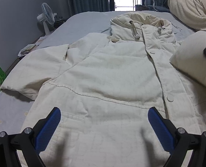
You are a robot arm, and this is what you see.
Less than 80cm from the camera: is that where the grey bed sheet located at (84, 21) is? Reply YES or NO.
YES

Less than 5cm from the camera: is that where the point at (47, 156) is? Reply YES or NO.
NO

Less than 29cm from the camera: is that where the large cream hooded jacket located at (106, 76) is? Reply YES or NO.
YES

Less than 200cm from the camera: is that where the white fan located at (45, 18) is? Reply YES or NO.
YES

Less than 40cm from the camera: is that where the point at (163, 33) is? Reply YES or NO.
YES

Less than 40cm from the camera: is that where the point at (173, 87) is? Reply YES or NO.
YES

